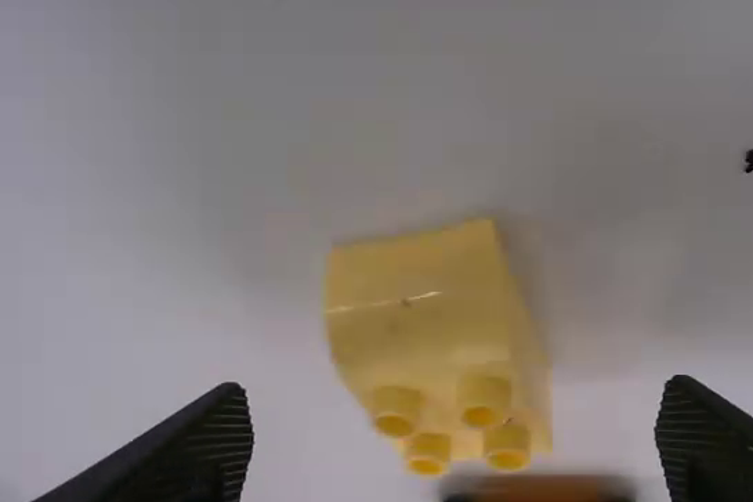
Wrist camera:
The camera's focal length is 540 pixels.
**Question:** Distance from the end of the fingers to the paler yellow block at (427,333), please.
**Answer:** 1.7 centimeters

